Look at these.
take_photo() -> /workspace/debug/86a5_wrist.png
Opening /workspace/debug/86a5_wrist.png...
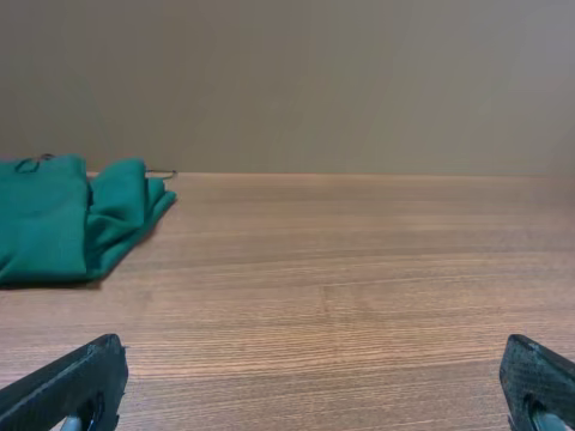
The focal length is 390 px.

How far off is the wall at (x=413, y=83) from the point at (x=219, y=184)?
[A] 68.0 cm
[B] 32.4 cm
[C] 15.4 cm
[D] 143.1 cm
B
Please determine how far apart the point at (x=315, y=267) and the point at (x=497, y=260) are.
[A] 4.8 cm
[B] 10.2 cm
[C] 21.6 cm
C
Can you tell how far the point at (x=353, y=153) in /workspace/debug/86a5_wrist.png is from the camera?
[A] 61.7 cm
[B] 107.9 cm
A
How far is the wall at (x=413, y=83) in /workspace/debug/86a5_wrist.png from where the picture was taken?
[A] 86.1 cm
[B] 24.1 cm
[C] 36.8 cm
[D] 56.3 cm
D
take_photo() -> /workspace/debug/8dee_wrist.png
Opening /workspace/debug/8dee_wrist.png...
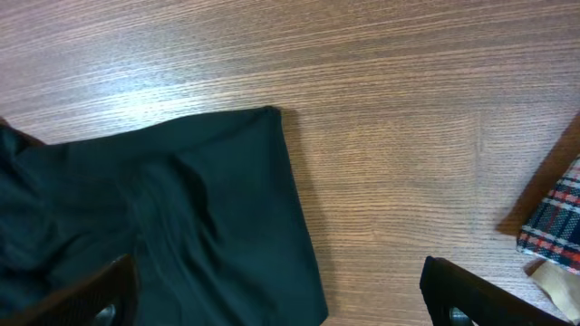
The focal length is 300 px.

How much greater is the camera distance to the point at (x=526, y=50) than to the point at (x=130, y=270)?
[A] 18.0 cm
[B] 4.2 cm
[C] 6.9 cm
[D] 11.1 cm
D
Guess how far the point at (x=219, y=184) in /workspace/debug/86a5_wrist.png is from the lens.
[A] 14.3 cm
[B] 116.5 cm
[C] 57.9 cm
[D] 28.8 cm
C
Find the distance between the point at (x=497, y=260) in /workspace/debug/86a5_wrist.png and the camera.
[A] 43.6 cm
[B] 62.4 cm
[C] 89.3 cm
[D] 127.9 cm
A
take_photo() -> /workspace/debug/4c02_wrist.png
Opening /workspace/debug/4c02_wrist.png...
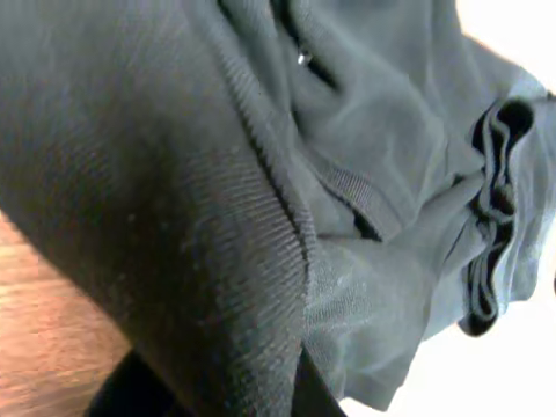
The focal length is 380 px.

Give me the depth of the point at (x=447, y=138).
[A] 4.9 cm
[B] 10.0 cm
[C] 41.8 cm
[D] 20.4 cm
D
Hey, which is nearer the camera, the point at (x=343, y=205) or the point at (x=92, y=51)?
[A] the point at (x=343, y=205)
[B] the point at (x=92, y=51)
B
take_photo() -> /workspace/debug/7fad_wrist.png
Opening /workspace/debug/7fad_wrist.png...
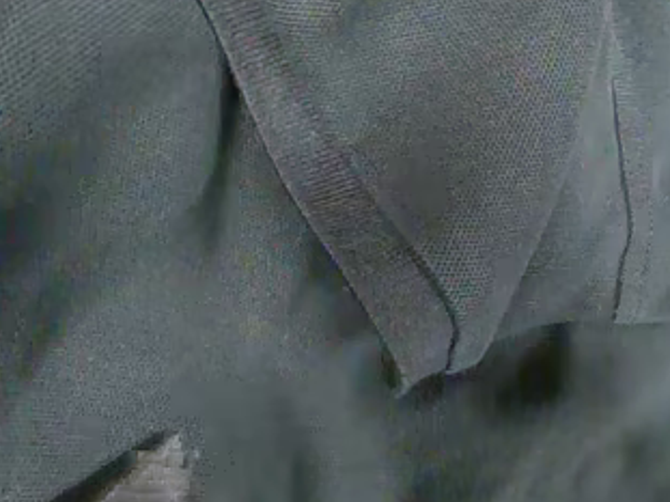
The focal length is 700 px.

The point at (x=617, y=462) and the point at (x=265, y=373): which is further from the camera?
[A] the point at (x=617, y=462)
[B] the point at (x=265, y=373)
A
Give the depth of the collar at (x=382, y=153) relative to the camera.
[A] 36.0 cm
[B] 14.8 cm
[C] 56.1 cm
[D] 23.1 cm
B
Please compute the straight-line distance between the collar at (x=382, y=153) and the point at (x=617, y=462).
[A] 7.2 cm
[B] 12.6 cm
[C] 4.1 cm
B
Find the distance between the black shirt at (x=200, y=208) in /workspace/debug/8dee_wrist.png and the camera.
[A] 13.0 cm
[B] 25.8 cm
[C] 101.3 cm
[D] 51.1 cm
B
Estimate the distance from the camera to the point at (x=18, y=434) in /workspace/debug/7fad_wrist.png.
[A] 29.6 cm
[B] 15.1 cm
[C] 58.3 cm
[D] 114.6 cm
B
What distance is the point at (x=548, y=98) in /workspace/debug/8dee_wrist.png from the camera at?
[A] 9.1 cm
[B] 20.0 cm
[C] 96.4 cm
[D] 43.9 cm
B
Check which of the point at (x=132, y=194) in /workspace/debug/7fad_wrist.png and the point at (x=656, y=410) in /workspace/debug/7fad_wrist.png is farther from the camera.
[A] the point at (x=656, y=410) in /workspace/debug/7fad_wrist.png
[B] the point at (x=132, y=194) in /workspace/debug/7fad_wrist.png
A
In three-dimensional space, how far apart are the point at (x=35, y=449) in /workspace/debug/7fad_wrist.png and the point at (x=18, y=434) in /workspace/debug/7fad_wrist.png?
0.5 cm.
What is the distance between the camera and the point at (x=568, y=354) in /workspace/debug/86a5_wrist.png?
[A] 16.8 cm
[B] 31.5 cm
B
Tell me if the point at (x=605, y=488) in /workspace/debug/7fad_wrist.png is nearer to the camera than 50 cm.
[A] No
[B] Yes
B
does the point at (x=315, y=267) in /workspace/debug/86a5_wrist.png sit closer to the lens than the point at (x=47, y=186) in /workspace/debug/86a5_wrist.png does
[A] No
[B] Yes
B
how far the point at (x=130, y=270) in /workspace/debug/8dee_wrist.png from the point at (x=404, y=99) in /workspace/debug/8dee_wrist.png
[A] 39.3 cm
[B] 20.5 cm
B
